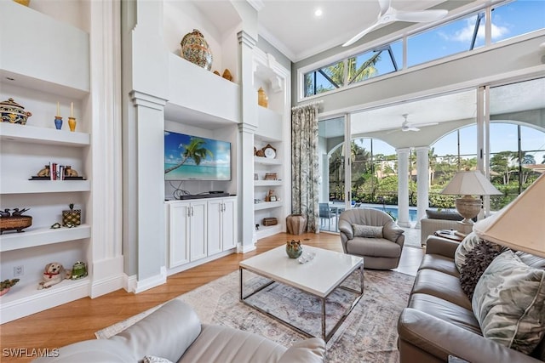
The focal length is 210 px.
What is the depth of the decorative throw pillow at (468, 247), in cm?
186.6
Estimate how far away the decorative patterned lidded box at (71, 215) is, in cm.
231.2
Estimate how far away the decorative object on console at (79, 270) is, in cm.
230.2
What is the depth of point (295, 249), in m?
2.31
